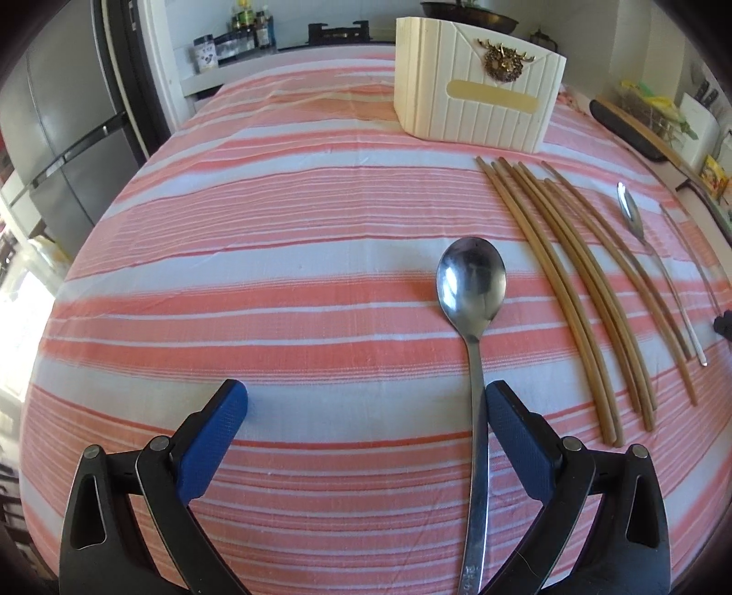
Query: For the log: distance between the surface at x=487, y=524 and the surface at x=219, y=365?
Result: 13 cm
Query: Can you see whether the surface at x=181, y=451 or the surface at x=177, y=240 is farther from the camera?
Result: The surface at x=177, y=240
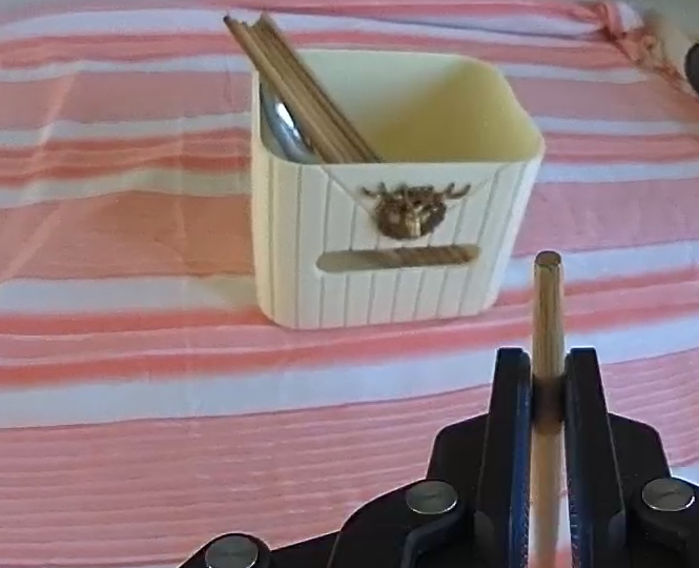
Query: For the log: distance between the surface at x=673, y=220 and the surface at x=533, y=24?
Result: 35 cm
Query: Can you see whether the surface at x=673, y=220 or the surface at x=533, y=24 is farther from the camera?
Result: The surface at x=533, y=24
